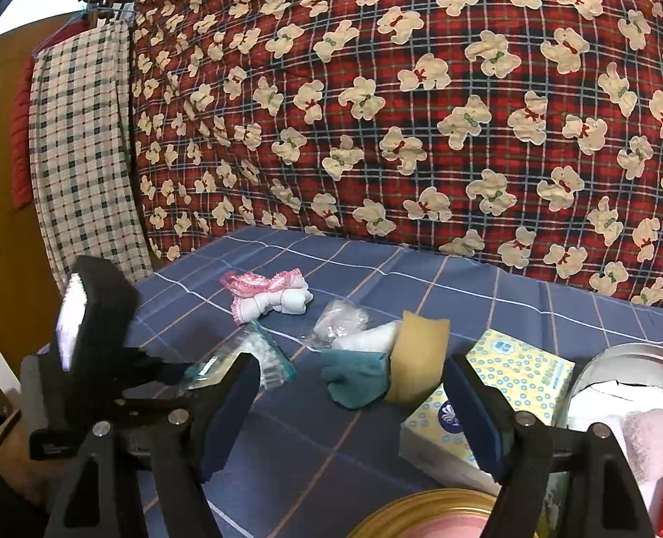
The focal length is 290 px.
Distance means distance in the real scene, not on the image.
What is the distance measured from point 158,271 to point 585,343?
69.0cm

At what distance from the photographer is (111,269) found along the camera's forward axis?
12.7cm

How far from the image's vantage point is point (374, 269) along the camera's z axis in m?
0.440

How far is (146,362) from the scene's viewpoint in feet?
0.644

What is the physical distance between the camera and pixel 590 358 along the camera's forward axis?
227 mm

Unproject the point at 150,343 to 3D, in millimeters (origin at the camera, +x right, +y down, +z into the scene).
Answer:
(-231, 91, 310)

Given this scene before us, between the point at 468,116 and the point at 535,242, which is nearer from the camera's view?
the point at 468,116

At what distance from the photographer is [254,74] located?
1.504 feet

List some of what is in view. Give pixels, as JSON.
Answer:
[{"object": "fluffy pink cloth", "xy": [652, 441]}, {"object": "round metal tin", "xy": [657, 355]}]

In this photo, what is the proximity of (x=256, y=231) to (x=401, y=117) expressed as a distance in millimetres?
396

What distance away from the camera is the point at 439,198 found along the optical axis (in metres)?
0.417

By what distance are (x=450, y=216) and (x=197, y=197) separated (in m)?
0.654

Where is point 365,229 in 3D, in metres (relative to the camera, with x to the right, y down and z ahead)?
(0.060, -0.071, 0.520)

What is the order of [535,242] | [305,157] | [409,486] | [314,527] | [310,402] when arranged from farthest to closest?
[305,157], [535,242], [310,402], [409,486], [314,527]

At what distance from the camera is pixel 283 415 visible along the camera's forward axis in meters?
0.225

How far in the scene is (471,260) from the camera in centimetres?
44.2

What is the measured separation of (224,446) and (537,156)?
1.471 feet

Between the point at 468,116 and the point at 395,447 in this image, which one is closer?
the point at 395,447
